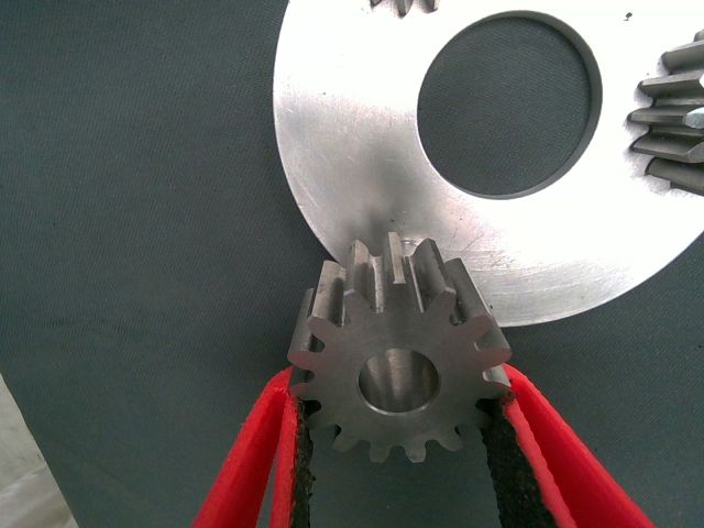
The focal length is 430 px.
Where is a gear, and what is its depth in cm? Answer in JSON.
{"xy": [399, 341], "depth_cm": 7.6}
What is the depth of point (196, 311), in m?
0.163
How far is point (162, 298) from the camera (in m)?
0.163
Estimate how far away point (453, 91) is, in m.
0.125
